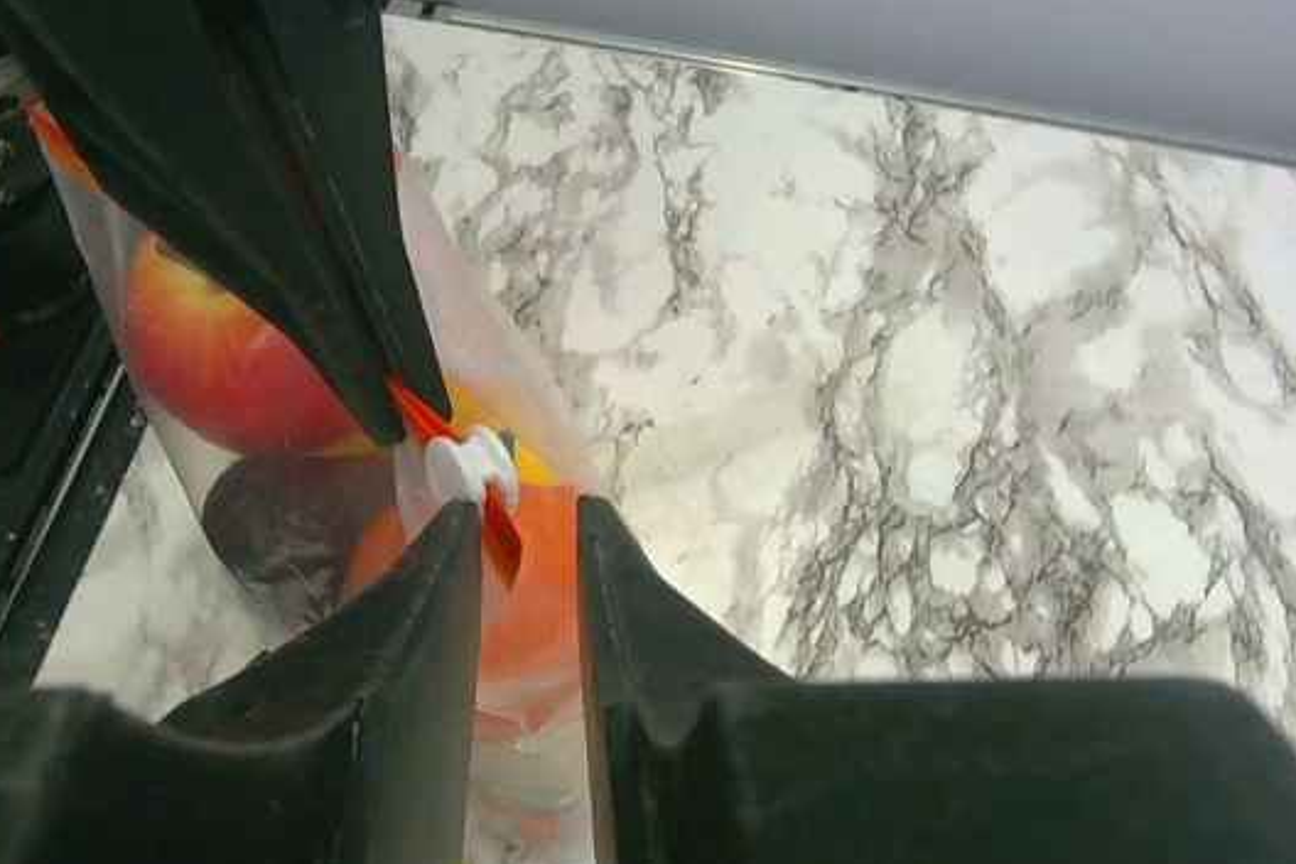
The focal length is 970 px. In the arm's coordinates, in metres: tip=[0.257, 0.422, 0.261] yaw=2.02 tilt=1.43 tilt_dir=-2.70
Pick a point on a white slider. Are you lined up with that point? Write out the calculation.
White slider: pixel (457, 467)
Going straight down, the gripper lands at: (524, 537)
Gap right in the image ≈ -0.011 m
Gap up in the image ≈ 0.007 m
Image right, in the arm's axes = (cos(yaw), sin(yaw)) = (cos(2.02), sin(2.02)) = (-0.434, 0.901)
Image up, in the arm's axes = (-sin(yaw), cos(yaw)) = (-0.901, -0.434)
Move = gap right × image right + gap up × image up = -0.011 × (-0.434, 0.901) + 0.007 × (-0.901, -0.434) = (-0.002, -0.013) m
Goal = tip + move = (0.257, 0.422) + (-0.002, -0.013) = (0.255, 0.409) m
Distance to move = √((-0.002)² + (-0.013)²) = 0.013 m
Lined up (within 0.02 m)? 0.013 < 0.02, so yes
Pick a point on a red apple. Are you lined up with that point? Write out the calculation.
Red apple: pixel (207, 357)
Going straight down, the gripper lands at: (524, 537)
Gap right in the image ≈ -0.077 m
Gap up in the image ≈ 0.071 m
Image right, in the arm's axes = (cos(yaw), sin(yaw)) = (cos(2.02), sin(2.02)) = (-0.434, 0.901)
Image up, in the arm's axes = (-sin(yaw), cos(yaw)) = (-0.901, -0.434)
Move = gap right × image right + gap up × image up = -0.077 × (-0.434, 0.901) + 0.071 × (-0.901, -0.434) = (-0.031, -0.100) m
Goal = tip + move = (0.257, 0.422) + (-0.031, -0.100) = (0.226, 0.322) m
Distance to move = √((-0.031)² + (-0.100)²) = 0.105 m
Lined up (within 0.02 m)? 0.105 ≥ 0.02, so no
